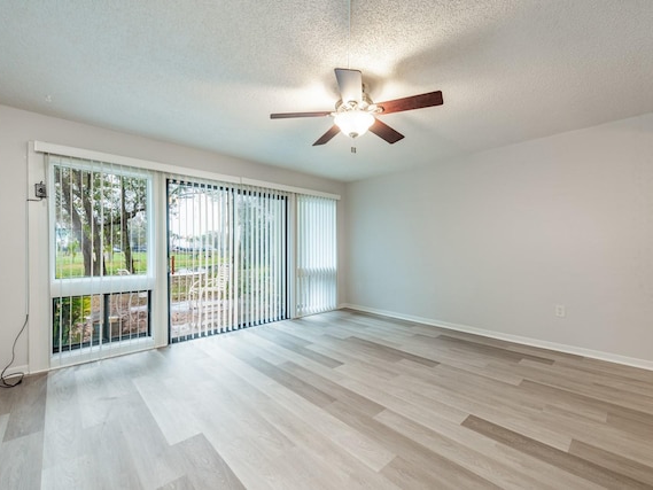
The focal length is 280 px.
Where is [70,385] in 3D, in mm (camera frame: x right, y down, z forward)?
(-2213, 1210, 2482)

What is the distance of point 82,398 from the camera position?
7.41 ft

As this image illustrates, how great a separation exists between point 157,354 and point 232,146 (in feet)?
8.53

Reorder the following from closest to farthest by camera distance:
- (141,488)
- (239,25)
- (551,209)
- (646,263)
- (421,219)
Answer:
1. (141,488)
2. (239,25)
3. (646,263)
4. (551,209)
5. (421,219)

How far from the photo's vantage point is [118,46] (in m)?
1.86

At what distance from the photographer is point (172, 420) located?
6.45 ft

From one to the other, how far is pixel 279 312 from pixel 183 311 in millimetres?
1458

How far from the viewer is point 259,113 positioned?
2719 mm

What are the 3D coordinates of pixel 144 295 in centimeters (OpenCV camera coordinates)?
(-212, 59, 333)

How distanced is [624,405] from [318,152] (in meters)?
3.82

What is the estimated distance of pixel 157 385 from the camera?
8.10 ft

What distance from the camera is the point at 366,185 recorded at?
526 cm

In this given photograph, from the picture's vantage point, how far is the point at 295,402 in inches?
86.6

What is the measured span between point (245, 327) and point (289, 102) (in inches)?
122

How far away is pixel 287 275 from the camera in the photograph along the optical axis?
4.70 m

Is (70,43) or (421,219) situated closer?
(70,43)

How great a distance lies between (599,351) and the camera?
2.97 metres

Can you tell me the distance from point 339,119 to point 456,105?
1.20 m

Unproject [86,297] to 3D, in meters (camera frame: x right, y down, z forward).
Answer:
(-2.47, 0.54, 2.96)

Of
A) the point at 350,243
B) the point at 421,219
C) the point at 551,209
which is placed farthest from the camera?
the point at 350,243

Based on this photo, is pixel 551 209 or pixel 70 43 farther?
pixel 551 209

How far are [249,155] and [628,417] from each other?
4510 millimetres

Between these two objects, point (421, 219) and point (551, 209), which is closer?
point (551, 209)
